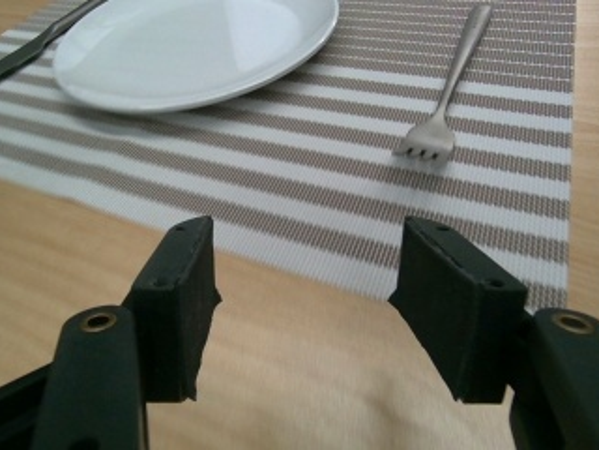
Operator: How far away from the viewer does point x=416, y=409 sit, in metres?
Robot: Around 0.132 m.
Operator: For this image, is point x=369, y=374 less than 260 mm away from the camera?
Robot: yes
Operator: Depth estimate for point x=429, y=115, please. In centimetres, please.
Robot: Approximately 22.1 cm.
